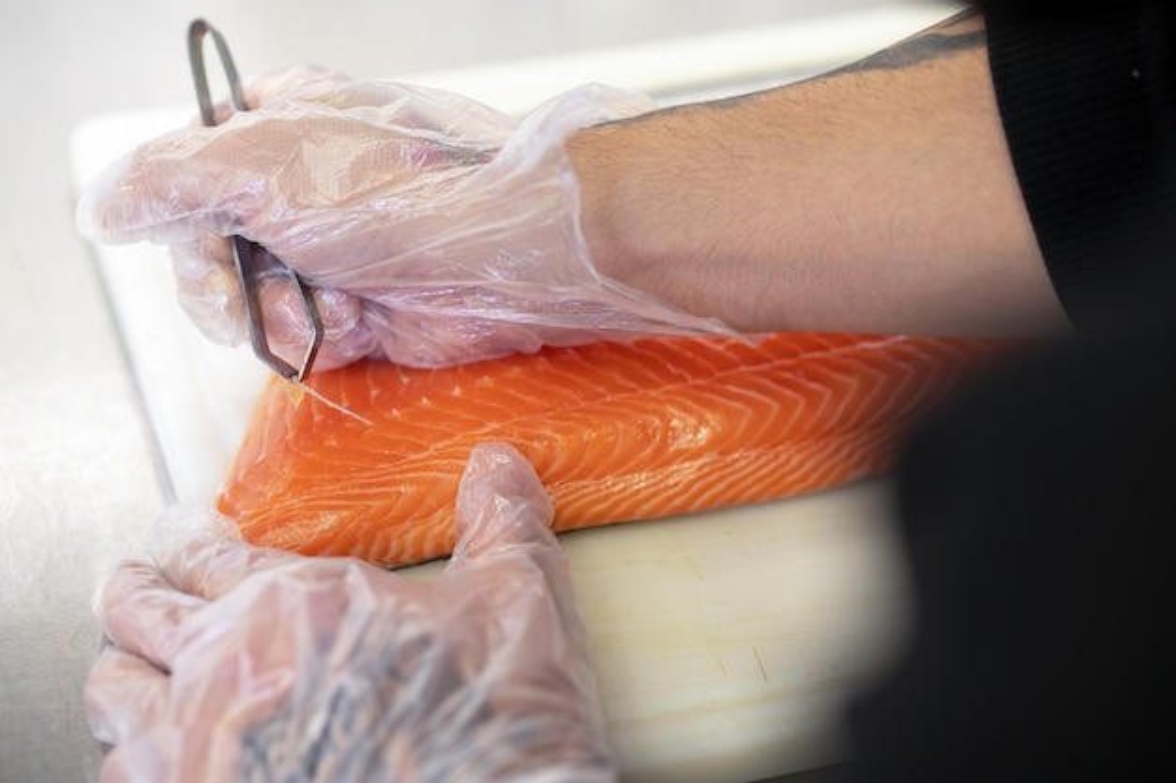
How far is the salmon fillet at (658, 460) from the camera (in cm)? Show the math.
Opposite edges: (254, 412), (998, 348)
True size ≈ 30.4 cm
Size in pixels = √((998 − 254)² + (412 − 348)²) = 747 px
Focal length ≈ 2730 px
Distance from the camera = focal length × true size ÷ size in pixels = 2730 × 30.4 ÷ 747 = 111.1 cm
